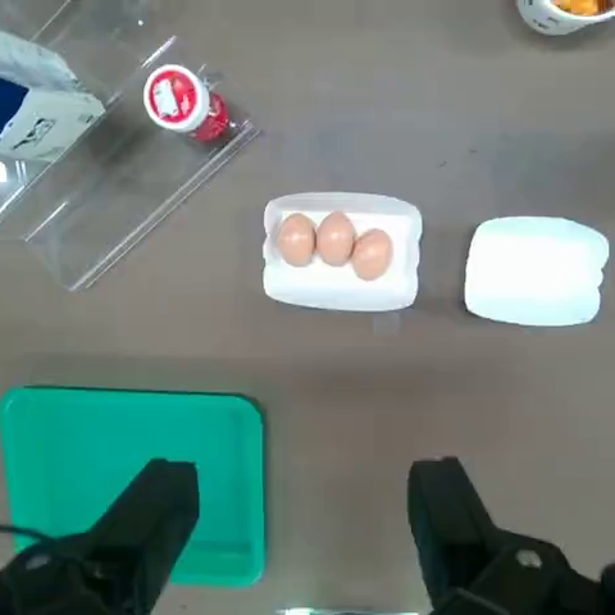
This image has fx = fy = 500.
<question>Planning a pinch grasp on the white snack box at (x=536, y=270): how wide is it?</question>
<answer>I'd estimate 14.5 cm.</answer>
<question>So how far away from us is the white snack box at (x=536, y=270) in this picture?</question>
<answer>Close to 53.9 cm.</answer>
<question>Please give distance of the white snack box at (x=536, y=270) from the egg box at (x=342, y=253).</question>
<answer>Close to 21.2 cm.</answer>
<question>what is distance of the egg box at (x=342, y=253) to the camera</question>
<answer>Roughly 54.1 cm from the viewpoint.</answer>
